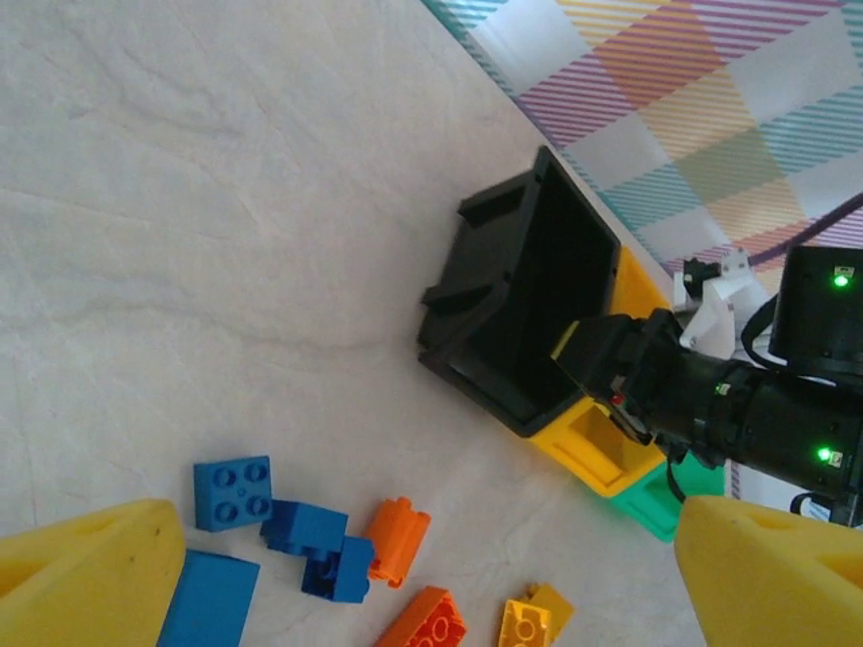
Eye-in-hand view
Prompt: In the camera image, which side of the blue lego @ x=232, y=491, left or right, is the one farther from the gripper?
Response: left

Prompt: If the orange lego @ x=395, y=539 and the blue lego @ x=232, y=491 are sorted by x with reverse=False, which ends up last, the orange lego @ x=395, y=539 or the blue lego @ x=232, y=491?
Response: the orange lego

